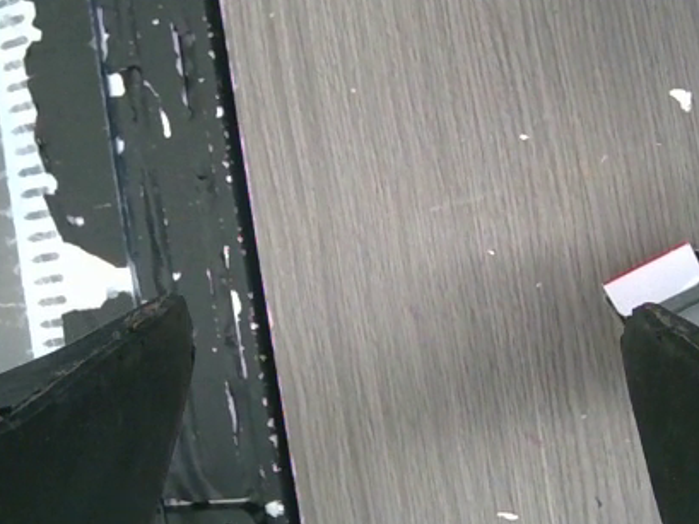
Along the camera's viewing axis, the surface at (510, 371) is 305 millimetres out.
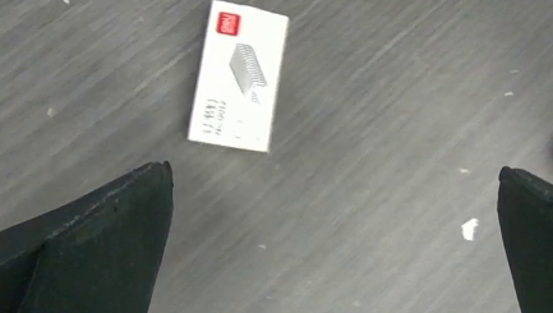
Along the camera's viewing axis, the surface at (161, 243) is 147 millimetres out.
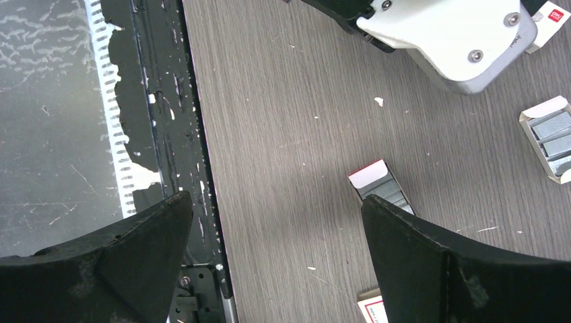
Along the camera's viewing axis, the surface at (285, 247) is 315 millimetres out.
